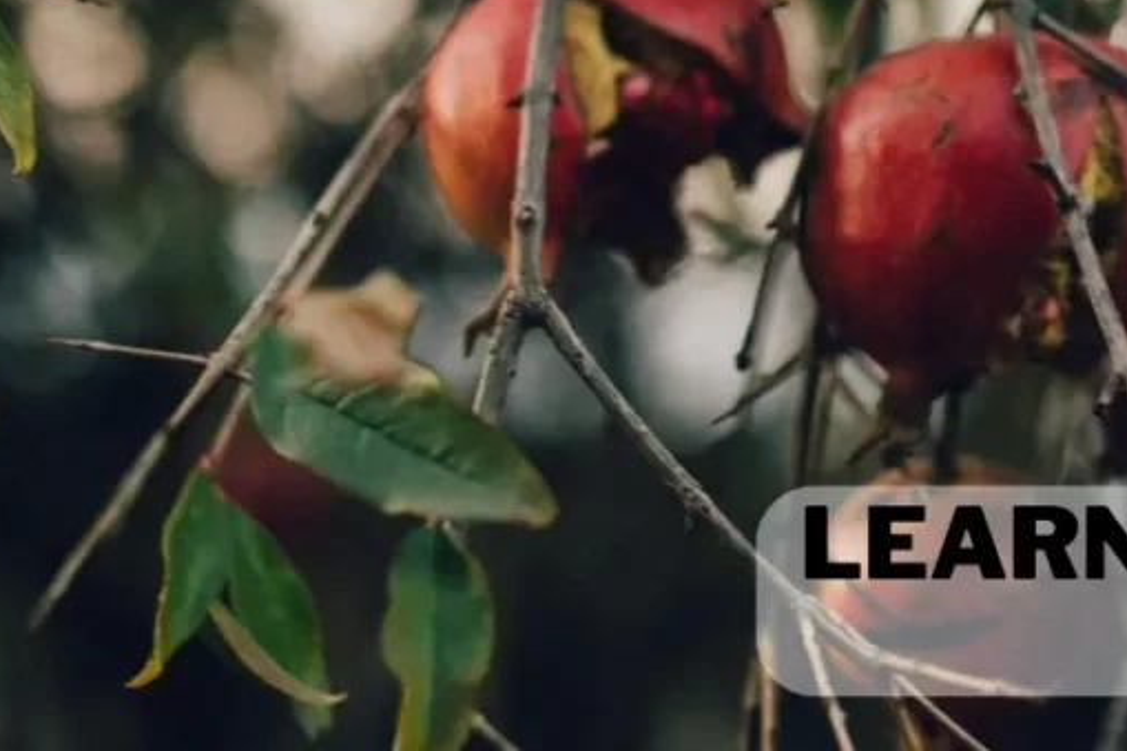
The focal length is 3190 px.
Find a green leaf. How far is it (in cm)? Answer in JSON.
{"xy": [393, 439], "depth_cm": 51.8}
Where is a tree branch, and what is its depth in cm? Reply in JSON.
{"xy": [1055, 162], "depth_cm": 61.0}
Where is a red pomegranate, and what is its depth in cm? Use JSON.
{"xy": [993, 218], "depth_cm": 67.9}
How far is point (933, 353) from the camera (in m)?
0.69
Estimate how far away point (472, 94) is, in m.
0.69
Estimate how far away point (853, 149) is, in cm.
68.8
